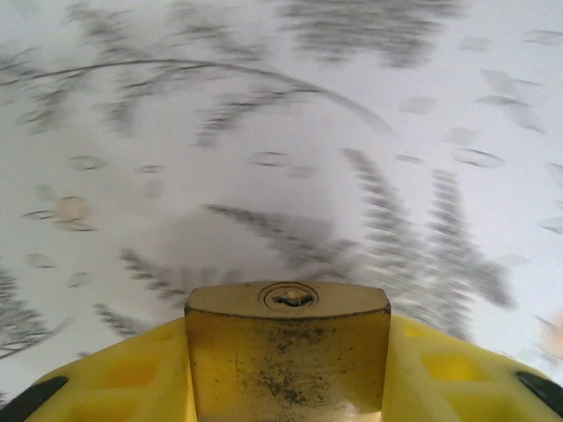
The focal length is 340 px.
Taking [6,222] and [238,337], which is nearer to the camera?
[238,337]

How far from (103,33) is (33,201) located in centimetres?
5.1

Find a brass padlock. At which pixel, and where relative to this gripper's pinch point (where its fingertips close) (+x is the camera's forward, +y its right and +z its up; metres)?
(288, 360), offset (-0.019, -0.001, 0.002)

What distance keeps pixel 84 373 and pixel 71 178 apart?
5.7 cm

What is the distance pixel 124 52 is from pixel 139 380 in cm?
8.1

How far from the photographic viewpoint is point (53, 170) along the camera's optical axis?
0.317ft

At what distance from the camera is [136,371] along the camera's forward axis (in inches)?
2.62

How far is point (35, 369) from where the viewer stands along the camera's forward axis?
4.26 inches

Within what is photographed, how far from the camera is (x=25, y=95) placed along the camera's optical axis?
9.2cm

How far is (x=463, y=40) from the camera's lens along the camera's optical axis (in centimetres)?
9.3

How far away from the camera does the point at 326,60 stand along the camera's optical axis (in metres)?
0.093

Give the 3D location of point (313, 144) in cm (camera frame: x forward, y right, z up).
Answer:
(9.7, 0.8, 1.9)

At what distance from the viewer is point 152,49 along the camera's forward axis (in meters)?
0.091

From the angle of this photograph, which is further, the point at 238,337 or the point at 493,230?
the point at 493,230

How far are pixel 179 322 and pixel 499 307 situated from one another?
0.098 metres

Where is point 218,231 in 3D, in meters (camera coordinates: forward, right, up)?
(0.101, -0.019, -0.006)

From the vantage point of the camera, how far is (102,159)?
0.096 metres

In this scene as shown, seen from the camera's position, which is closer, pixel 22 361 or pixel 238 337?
pixel 238 337
